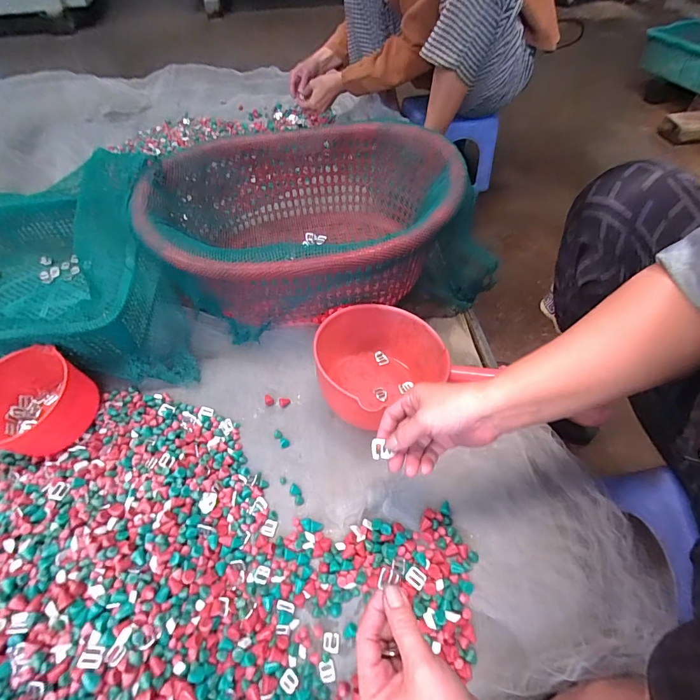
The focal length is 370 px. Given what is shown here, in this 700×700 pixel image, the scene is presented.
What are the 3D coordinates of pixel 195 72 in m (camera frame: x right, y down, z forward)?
(-0.503, -0.900, 1.193)

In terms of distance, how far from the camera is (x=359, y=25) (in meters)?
0.928

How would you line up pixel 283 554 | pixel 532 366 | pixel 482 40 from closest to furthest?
pixel 532 366 < pixel 283 554 < pixel 482 40

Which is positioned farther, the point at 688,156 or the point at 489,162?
the point at 688,156

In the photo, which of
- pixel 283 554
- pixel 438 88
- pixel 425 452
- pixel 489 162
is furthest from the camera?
pixel 489 162

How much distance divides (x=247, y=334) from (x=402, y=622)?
491 mm

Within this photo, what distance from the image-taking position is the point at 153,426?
0.554 meters

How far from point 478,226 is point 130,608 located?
1.145 meters

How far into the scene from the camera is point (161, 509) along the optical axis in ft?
1.549

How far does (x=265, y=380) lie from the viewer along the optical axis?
614 mm

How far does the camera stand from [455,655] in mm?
401

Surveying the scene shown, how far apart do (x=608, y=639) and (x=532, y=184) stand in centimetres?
119.3

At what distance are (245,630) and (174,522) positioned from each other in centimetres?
15.3

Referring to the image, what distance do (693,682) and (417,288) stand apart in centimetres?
56.7

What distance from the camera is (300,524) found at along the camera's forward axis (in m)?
0.485

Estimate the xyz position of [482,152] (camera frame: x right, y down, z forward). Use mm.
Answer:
(398, -595, 1106)

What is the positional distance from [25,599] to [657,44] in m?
2.290

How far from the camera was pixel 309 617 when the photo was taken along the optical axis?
0.438 metres

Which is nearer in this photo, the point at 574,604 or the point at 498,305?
the point at 574,604

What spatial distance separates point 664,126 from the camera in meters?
1.301

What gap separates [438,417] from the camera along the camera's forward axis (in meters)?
0.329

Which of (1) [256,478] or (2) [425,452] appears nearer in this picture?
(2) [425,452]

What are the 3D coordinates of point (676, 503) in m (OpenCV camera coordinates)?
(0.379, 0.179, 0.427)
